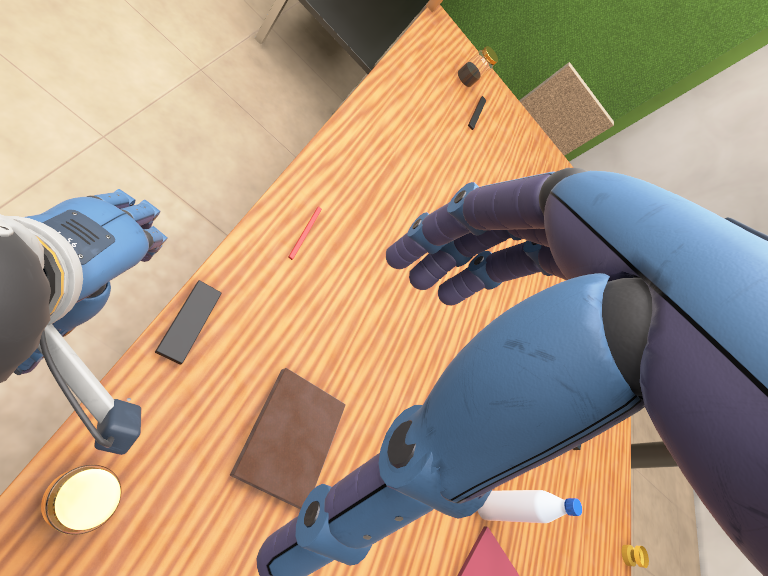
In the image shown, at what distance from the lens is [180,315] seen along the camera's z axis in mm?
826

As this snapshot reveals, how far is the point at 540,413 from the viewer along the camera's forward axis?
0.084m

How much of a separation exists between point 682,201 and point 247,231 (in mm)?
974

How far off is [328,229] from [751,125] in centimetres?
366.3

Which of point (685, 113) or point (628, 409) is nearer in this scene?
point (628, 409)

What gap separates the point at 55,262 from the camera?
0.245m

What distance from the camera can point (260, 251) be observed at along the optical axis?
0.993 metres

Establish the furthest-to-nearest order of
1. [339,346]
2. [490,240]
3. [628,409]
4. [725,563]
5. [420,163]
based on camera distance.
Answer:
[725,563], [420,163], [339,346], [490,240], [628,409]

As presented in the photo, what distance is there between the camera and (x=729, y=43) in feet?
8.396

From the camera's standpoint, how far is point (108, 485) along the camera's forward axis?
58.2cm

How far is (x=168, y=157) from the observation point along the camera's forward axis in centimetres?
176.4

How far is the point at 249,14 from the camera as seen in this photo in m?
2.314

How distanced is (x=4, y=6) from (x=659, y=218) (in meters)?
2.254

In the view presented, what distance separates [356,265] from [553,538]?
95.0 cm

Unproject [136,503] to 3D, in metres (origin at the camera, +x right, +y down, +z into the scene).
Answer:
(-0.387, 0.337, 0.701)

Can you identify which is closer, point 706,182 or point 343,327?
point 343,327

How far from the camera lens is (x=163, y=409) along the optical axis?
0.769 m

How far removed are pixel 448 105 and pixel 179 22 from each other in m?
1.304

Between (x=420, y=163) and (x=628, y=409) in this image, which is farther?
(x=420, y=163)

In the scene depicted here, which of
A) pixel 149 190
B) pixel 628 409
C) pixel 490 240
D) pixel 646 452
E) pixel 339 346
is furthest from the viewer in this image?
pixel 646 452

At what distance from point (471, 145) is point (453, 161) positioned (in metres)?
0.177

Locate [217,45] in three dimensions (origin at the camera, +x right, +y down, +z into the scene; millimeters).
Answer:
(-785, -1143, 2112)

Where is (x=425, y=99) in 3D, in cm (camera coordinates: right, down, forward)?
(15.2, -69.0, 163.9)
